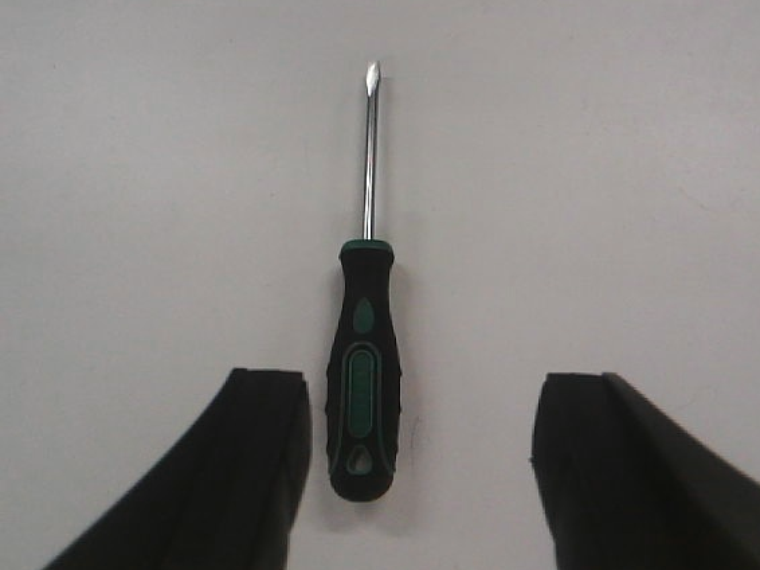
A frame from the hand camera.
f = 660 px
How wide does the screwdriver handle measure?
roughly 30 millimetres

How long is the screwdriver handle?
roughly 108 millimetres

